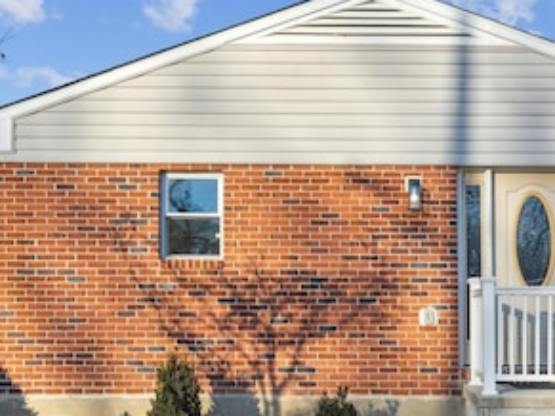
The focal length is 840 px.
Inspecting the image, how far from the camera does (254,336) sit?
7999mm

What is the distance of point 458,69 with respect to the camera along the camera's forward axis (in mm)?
8024

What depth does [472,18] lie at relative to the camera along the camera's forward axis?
26.3 ft

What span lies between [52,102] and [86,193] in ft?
3.00

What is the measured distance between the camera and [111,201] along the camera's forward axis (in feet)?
27.0

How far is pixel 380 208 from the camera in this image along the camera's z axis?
26.2 feet

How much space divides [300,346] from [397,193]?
67.5 inches

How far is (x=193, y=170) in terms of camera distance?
323 inches

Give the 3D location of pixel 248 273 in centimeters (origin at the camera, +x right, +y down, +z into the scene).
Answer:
(-26, 62, 806)

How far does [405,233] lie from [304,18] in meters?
2.28

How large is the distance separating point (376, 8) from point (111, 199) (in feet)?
10.2

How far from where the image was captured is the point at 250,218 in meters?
8.09

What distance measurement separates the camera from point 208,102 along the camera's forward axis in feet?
26.9

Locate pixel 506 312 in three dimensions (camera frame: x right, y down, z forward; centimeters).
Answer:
(212, 96, 763)

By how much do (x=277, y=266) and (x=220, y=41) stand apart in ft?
7.23

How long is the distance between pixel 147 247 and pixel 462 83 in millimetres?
3377

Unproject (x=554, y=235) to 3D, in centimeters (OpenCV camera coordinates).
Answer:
(269, 26, 796)

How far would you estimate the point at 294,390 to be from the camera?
793cm
